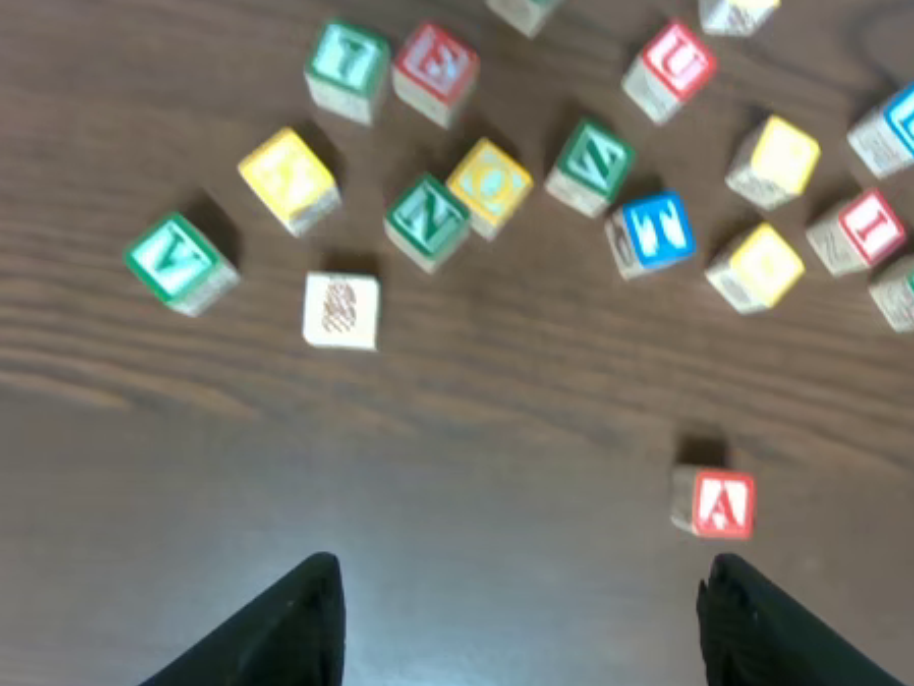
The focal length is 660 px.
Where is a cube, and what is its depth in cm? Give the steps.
Location: (176, 259)
Edges: (147, 234), (213, 300)
Size in the image = √((213 − 147)² + (300 − 234)²) = 93 px
Physical size ≈ 3.9 cm
Distance from the camera = focal length × physical size / size in the image = 660 × 3.9 / 93 = 27.7 cm
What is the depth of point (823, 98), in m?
0.37
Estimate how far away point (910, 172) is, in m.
0.38
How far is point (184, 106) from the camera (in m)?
0.32
